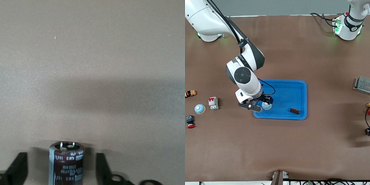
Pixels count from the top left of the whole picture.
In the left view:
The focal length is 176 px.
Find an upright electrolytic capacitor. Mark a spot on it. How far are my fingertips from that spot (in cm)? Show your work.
Where the fingertips would meet: pixel (61, 166), depth ~ 16.4 cm
Upright electrolytic capacitor: pixel (66, 180), depth ~ 13.6 cm
Ahead = object depth - fingertip depth = 13.6 - 16.4 = -2.8 cm
Right of the fingertips ~ 0.6 cm
Down from the fingertips ~ 0.0 cm
Distance = sqrt(ahead**2 + right**2 + down**2) = sqrt((-2.8)**2 + 0.6**2 + 0.0**2) = 2.9 cm
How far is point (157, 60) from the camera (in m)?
0.15
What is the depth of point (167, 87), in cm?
15.1
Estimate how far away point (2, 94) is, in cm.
16.7
